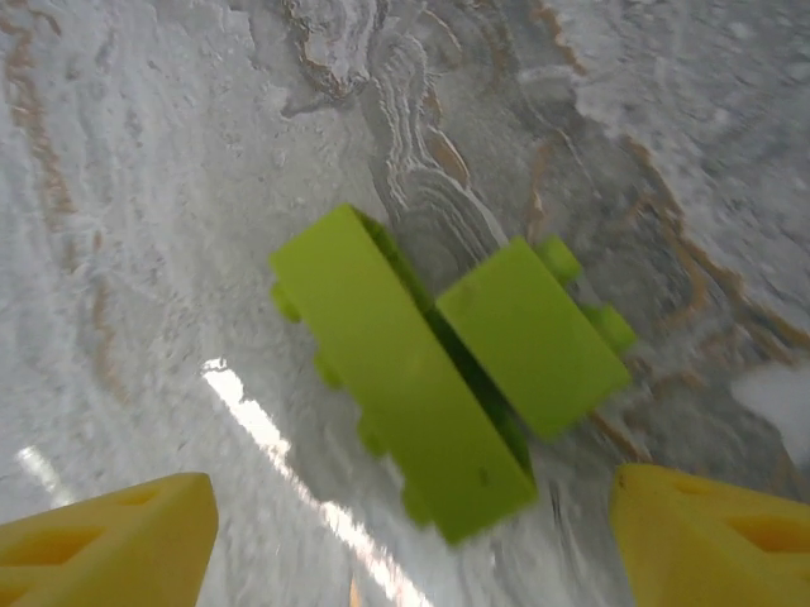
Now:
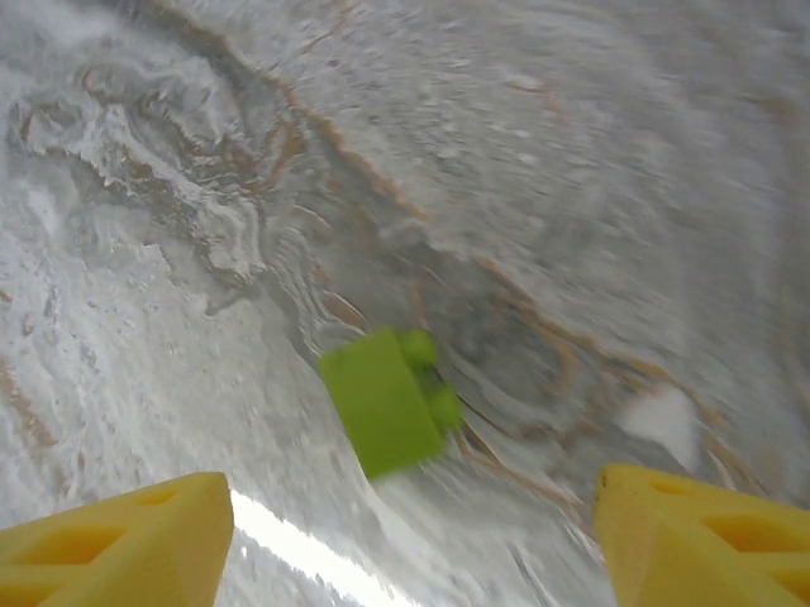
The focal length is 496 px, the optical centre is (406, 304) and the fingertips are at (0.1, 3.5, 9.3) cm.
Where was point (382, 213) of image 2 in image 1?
[531, 50]
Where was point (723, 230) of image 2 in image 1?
out of view
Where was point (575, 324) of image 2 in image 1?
[722, 255]
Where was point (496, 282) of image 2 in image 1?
[643, 176]
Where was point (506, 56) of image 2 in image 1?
out of view
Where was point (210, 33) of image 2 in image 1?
out of view
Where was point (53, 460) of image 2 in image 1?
[68, 231]
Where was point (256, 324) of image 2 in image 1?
[337, 142]
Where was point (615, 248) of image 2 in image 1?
[809, 176]
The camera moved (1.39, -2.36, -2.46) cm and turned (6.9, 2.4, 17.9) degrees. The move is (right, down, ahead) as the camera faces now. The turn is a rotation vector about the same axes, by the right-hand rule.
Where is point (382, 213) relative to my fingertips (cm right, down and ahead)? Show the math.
Same point in image 1: (531, 50)
Lens distortion: small
Without the rotation = (531, 50) rotated by (-6.9, -2.4, -17.9) degrees = (433, 101)
Disparity in y = 101 - 213 = -112 px
Pixels from centre = 101 - 304 = -203 px
Depth = (focal length * move down - pixels from centre * move ahead) / disparity = (496 * (-2.36) - (-203) * (-2.46)) / (-112) = (-1170.56 - 499.38) / (-112) = -1669.94 / (-112) = 14.9 cm
Right of the camera = (x - centre x) * depth / focal length = (382 - 406) * 14.9 / 496 = -0.7 cm
Down from the camera = (y - centre y) * depth / focal length = (213 - 304) * 14.9 / 496 = -2.7 cm
From the fingertips = (right, down, depth) - fingertips = (-0.7, -2.7, 14.9) - (0.1, 3.5, 9.3) = (-0.8, -6.2, 5.6) cm
Between the fingers? no
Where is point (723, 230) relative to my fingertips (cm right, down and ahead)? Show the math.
Same point in image 1: out of view, so can't triangulate
Depth by eye: about 13.4 cm
Right of the camera = (x - centre x) * depth / focal length = (723 - 406) * 13.4 / 496 = 8.6 cm
Down from the camera = (y - centre y) * depth / focal length = (230 - 304) * 13.4 / 496 = -2.0 cm
From the fingertips = (right, down, depth) - fingertips = (8.6, -2.0, 13.4) - (0.1, 3.5, 9.3) = (8.5, -5.5, 4.1) cm
Between the fingers? no
